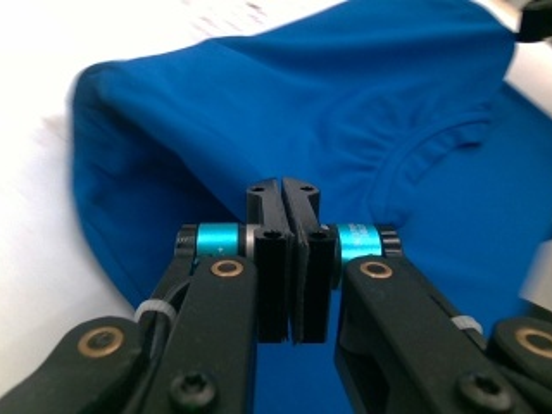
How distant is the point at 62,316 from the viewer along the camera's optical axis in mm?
122

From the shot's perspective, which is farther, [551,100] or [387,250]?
[551,100]

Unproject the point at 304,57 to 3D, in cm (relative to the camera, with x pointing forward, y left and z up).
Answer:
(21.9, -1.6, 8.7)

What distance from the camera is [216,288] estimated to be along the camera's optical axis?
0.223ft

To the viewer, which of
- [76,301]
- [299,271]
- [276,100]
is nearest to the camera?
[299,271]

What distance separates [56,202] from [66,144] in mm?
30

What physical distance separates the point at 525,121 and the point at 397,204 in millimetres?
192

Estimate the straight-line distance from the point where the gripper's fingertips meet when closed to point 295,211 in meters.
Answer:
0.018

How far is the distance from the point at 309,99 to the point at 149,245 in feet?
0.415

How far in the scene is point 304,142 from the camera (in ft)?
0.643

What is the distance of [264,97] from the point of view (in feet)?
0.642

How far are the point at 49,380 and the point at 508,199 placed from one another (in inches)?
10.61

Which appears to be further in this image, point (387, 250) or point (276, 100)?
point (276, 100)

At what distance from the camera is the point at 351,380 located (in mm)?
75

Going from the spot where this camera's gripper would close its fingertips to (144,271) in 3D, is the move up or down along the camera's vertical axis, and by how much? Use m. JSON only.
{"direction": "down", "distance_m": 0.021}

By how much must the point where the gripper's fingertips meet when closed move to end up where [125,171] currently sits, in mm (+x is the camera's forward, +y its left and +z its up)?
(39, 64, 17)

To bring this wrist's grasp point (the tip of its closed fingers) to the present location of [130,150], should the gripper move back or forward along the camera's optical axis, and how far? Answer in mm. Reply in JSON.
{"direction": "forward", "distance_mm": 41}

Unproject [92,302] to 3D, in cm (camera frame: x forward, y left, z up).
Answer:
(12.8, 6.5, -3.4)

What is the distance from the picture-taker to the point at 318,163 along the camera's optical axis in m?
0.192

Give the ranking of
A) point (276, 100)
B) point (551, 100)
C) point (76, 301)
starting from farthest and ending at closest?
point (551, 100), point (276, 100), point (76, 301)

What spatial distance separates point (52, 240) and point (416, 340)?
5.09 inches

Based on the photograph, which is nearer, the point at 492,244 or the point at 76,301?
the point at 76,301

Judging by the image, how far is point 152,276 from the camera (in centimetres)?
12.7

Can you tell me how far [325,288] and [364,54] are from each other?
0.202 metres

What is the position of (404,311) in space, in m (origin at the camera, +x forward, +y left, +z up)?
(0.065, -0.022, -0.018)

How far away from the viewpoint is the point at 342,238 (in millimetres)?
89

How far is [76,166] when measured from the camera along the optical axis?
0.483 ft
